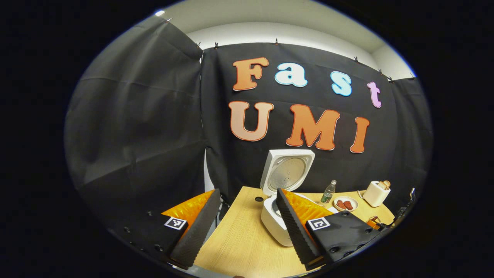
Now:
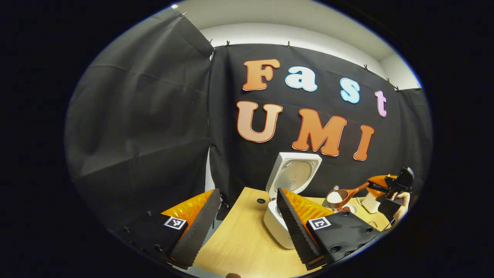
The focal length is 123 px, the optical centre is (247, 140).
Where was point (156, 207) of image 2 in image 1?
[157, 208]
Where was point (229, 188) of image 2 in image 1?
[229, 188]
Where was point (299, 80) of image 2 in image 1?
[289, 76]
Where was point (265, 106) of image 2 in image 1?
[256, 105]
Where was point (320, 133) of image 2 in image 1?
[313, 128]
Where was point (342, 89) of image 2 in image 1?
[333, 83]
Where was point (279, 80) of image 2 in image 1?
[269, 77]
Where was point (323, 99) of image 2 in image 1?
[314, 94]
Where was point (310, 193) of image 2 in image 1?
[306, 188]
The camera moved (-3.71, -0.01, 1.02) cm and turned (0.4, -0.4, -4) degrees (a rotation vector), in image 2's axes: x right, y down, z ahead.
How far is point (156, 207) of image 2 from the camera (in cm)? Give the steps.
In image 1: (157, 208)
Lens distortion: too large to triangulate
Depth by eye ≈ 44.3 cm
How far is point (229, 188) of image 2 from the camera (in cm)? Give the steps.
In image 1: (229, 188)
Lens distortion: too large to triangulate
Depth by eye ≈ 106.5 cm
